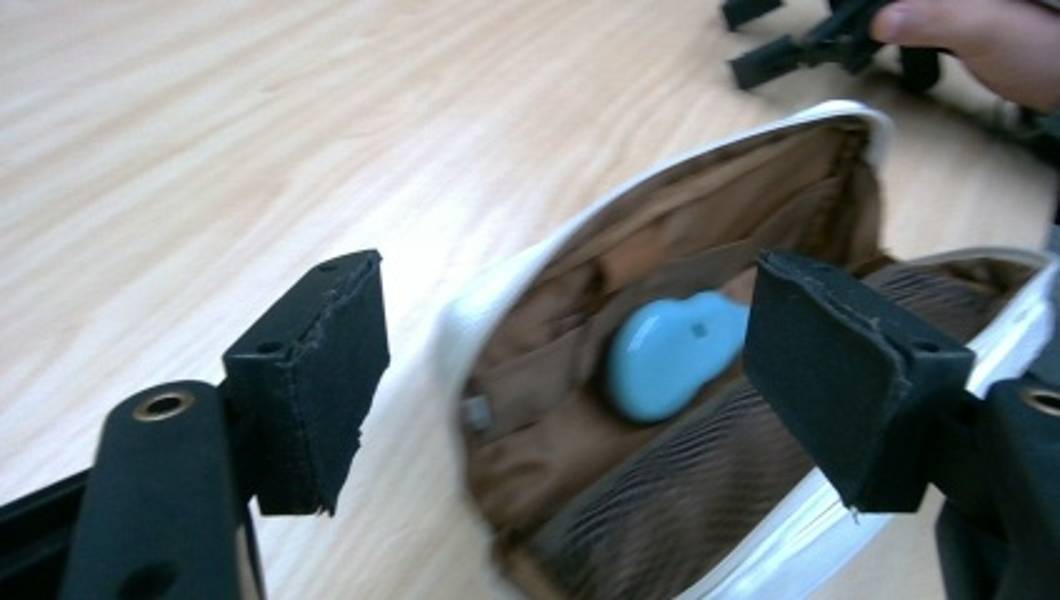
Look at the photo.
(1) Determine the 3D coordinates of the teal teardrop-shaped plastic correction tape in the camera frame, defined as x right, y down, z forward, and express them in inches.
Solution: (2.3, 0.7, 8.4)
(2) Compute the position of the pouch relative to the camera in inches. Axis convention: x right, y down, z forward.
Solution: (1.8, 2.3, 6.0)
